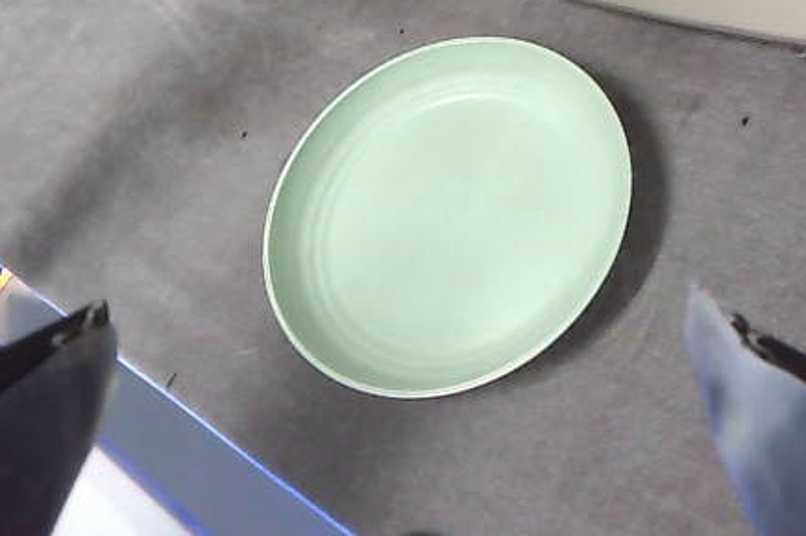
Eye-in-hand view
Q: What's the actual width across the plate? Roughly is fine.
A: The plate: about 8in.
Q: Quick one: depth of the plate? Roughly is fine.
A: I'd estimate 17in.
